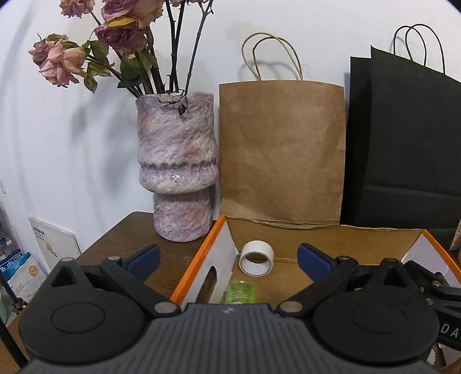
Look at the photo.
Suppose a coordinate system puts the pink vase at a higher x than the tape roll. Toward which image side, right or left, does x increase?
=> left
To drag a cursor across this photo from the tape roll to the pink vase, which way would you move the mouse, left or right?
=> left
